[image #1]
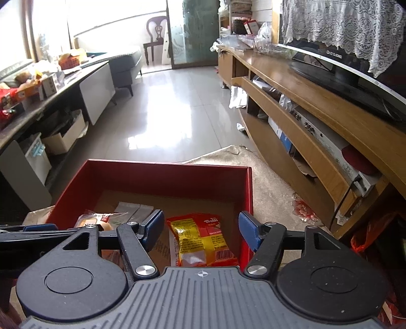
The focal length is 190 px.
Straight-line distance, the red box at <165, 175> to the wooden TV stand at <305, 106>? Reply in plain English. Approximately 305 mm.
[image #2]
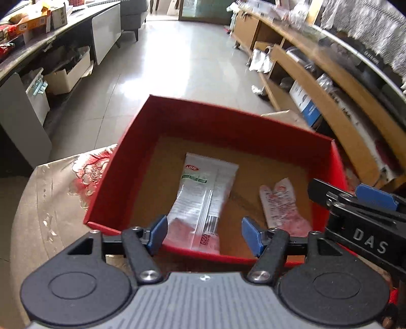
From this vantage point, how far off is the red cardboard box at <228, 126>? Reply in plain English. That's 243 mm.
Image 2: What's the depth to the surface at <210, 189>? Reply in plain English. It's 212 mm away.
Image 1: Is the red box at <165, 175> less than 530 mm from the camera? Yes.
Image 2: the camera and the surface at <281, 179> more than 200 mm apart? Yes.
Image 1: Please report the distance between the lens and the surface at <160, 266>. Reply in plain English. Close to 219 mm.
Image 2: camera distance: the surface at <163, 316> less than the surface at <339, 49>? Yes.
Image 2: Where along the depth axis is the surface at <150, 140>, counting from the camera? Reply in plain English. Approximately 245 mm.
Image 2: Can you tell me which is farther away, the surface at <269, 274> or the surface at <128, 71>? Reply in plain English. The surface at <128, 71> is further away.
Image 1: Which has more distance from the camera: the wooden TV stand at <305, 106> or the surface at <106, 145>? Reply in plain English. The surface at <106, 145> is further away.
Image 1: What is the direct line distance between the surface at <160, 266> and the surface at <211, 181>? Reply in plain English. I'd say 137 mm.
